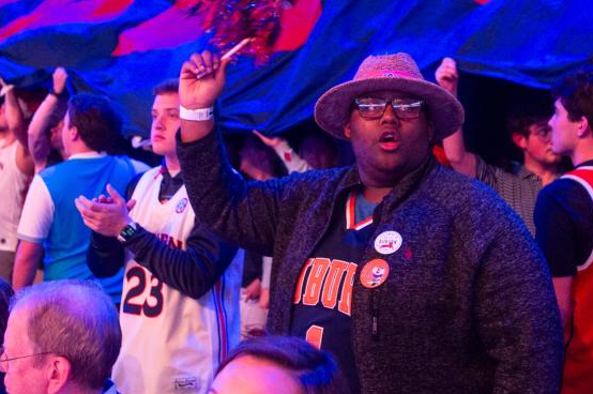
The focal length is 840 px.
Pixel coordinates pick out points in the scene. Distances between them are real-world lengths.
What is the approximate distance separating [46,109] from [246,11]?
1813 mm

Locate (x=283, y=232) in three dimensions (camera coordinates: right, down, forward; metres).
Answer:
(-0.03, 0.09, 2.17)

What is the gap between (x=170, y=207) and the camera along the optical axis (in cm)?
284

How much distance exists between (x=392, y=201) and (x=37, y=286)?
2.86ft

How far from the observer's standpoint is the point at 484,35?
3124mm

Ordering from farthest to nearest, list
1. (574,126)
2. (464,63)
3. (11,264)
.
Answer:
(11,264), (464,63), (574,126)

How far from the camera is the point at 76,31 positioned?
16.1 ft

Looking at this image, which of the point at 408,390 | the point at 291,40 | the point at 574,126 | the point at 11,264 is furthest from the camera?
the point at 11,264

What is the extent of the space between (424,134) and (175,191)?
3.72ft

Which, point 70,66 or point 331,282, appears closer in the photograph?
point 331,282

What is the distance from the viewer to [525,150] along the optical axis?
341 centimetres

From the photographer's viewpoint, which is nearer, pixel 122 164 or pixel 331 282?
pixel 331 282

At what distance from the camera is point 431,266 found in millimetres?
1782

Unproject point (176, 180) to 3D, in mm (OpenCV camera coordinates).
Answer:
(-411, -57, 2882)

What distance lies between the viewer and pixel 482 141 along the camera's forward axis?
12.1ft

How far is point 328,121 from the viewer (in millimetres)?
2267

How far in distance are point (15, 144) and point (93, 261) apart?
2.12m

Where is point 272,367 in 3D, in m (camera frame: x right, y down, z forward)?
(-0.04, 0.28, 1.40)

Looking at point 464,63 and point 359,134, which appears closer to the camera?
point 359,134

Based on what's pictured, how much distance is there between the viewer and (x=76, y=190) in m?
3.36

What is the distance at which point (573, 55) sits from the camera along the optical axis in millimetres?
2781

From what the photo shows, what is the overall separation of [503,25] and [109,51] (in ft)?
8.24

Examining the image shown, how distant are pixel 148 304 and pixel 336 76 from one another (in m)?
1.33
